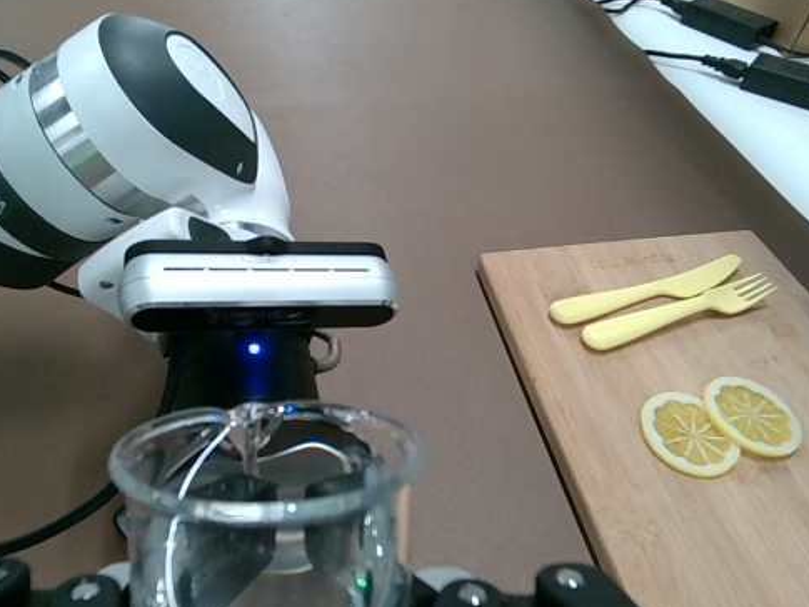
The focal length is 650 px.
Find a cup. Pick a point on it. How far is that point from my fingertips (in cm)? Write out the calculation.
Where the fingertips would meet: pixel (299, 534), depth ~ 16.4 cm
Cup: pixel (267, 579), depth ~ 10.4 cm
Forward = object depth - fingertip depth = 10.4 - 16.4 = -6.0 cm
Right of the fingertips ~ -0.1 cm
Down from the fingertips ~ -1.4 cm
Total distance = sqrt(forward**2 + right**2 + down**2) = sqrt((-6.0)**2 + (-0.1)**2 + (-1.4)**2) = 6.2 cm
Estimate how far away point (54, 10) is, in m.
0.891
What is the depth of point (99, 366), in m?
0.455
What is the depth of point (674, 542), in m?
0.350
